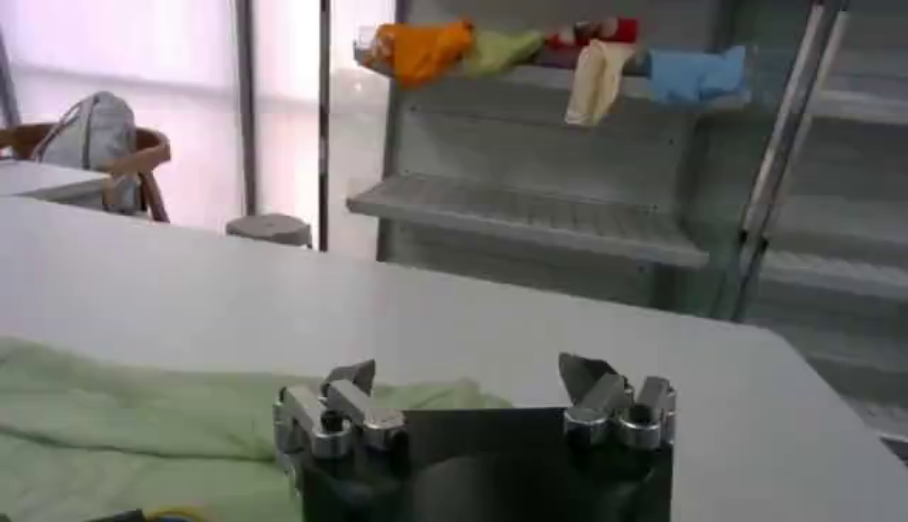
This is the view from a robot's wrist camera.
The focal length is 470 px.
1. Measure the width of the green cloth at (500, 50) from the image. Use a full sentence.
The width of the green cloth at (500, 50) is 0.082 meters.
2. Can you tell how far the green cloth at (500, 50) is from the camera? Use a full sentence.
From the viewpoint of this photo, the green cloth at (500, 50) is 1.003 meters away.
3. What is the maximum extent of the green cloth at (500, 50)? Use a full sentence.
The maximum extent of the green cloth at (500, 50) is roughly 0.148 meters.
